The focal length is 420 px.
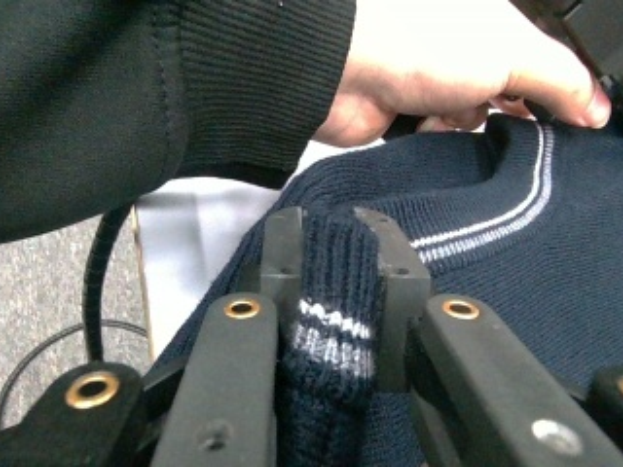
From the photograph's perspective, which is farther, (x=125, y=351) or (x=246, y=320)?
(x=125, y=351)

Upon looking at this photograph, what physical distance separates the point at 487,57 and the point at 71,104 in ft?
0.463

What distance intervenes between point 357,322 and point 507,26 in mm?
142

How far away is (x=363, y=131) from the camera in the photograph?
181mm

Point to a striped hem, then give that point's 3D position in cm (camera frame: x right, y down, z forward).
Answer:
(343, 242), at (0.6, 0.2, 8.7)

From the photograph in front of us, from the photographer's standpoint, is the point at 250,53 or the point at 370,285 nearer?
the point at 370,285

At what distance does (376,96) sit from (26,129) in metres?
0.118

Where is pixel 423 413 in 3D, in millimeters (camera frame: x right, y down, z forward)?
(19, 31, 73)

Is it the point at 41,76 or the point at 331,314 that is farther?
the point at 41,76

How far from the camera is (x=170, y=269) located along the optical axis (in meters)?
0.234

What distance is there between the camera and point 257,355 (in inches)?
2.47

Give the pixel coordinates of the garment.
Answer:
(585, 273)

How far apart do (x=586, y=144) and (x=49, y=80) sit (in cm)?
23.7

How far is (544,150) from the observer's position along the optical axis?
203mm

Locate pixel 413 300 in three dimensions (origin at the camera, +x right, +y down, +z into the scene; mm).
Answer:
(19, 13, 82)

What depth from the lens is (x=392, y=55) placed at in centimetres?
15.0

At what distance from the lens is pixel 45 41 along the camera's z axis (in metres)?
0.096

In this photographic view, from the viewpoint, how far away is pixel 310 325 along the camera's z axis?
0.076m

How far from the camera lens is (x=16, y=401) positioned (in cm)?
76.8
